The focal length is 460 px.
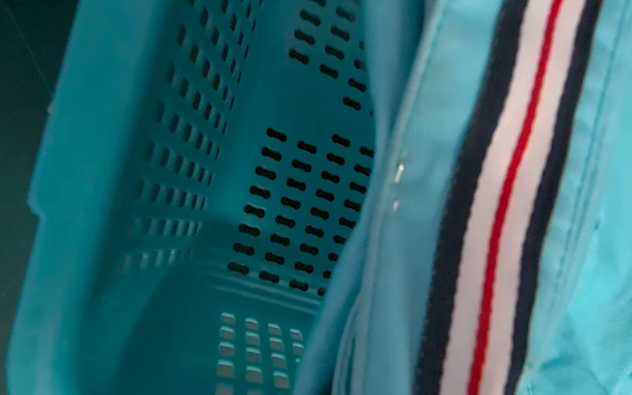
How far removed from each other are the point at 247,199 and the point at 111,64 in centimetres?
9.8

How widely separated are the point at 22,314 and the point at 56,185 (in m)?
0.03

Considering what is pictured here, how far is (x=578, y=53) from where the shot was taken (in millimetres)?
78

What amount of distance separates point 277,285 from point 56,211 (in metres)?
0.11

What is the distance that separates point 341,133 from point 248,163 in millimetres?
48

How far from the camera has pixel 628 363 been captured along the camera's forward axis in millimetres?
176

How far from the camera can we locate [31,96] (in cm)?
22.1

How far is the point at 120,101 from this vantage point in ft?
0.49

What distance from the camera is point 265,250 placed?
0.24 metres

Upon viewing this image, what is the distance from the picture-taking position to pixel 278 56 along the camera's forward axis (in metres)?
0.24

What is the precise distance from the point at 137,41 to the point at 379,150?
10.2 centimetres

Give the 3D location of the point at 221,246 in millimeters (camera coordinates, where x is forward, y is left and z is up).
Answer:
(233, 42, -23)

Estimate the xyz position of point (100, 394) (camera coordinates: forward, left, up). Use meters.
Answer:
(0.136, 0.057, -0.051)

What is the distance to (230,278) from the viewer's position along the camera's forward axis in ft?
0.77

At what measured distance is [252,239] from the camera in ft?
0.77

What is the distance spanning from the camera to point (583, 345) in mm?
171

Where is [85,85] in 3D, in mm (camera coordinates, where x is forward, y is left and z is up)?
(146, 61, 28)
